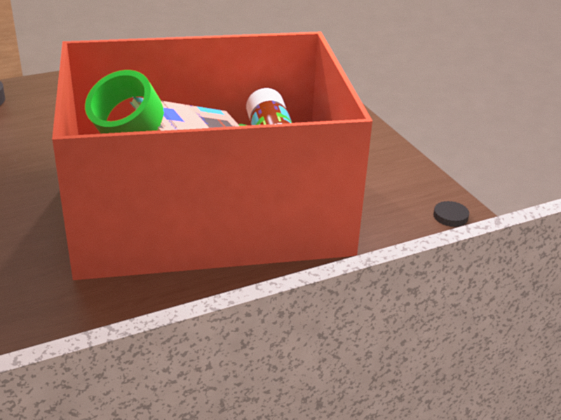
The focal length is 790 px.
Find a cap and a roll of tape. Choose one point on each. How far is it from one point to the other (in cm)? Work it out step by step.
Cap: pixel (451, 213), depth ≈ 122.2 cm
Roll of tape: pixel (118, 92), depth ≈ 109.9 cm
Difference in the image plane ≈ 51.6 cm
Depth difference = 122.2 - 109.9 = 12.3 cm
Distance = √(difference in the image plane² + depth difference²) = √(51.6² + 12.3²) = 53.0 cm
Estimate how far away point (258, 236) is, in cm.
109.5
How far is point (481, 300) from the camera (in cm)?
91.5
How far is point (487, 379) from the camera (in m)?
1.015
